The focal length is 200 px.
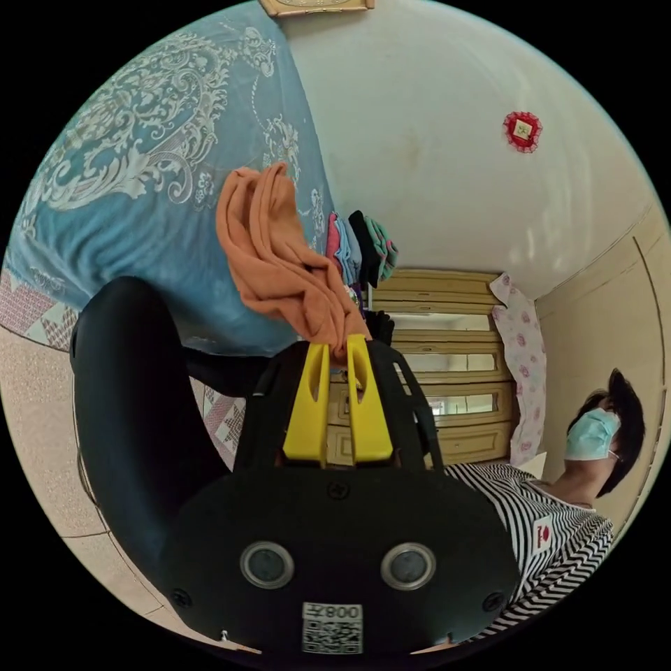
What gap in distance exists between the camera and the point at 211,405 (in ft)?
3.180

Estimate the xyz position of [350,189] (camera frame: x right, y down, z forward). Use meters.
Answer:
(0.095, -1.064, 1.153)

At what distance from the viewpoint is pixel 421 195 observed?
3.654ft

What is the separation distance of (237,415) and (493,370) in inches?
94.47

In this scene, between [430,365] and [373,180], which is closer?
[373,180]

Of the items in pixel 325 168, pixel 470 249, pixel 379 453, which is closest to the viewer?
pixel 379 453

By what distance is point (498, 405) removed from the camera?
158.0cm

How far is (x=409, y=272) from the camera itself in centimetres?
203.6

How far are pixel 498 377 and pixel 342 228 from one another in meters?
2.060

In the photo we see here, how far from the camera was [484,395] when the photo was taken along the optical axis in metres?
1.649

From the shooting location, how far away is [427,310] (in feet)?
6.201

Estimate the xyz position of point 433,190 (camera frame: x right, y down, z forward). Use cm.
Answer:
(68.5, -105.8, 104.9)

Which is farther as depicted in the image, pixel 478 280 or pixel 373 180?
pixel 478 280

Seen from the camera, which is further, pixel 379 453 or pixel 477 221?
pixel 477 221

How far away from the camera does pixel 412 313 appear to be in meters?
1.937

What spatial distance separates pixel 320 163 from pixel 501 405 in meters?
2.618

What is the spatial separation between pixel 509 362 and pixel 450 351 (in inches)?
27.38

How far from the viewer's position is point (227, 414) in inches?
43.26

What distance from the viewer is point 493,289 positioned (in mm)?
1759

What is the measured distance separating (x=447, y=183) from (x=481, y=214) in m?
0.463

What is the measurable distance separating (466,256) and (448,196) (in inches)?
34.06

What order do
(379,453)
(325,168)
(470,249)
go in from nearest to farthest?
(379,453) < (325,168) < (470,249)

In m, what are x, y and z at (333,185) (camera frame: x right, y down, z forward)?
(-0.024, -1.073, 1.119)
